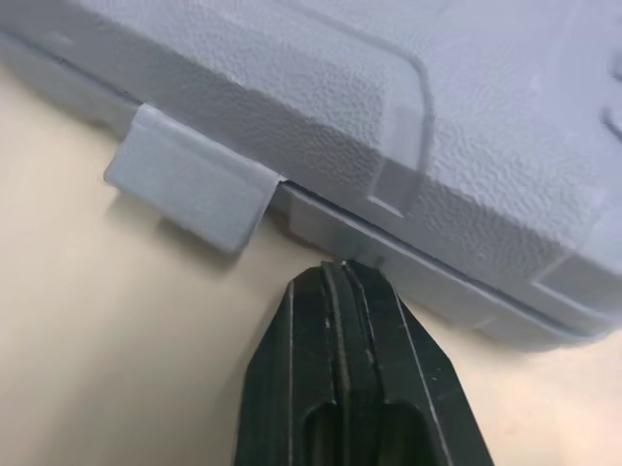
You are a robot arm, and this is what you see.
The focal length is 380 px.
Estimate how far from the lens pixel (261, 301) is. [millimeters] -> Roughly 92 millimeters.
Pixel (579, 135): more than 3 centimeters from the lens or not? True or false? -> True.
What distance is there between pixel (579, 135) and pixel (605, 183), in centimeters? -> Roughly 1.0 centimeters.
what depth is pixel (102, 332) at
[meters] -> Roughly 0.091 meters.
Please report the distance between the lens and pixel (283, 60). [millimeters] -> Roughly 70 millimeters.
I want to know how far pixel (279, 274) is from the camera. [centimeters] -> Roughly 9.5 centimeters.
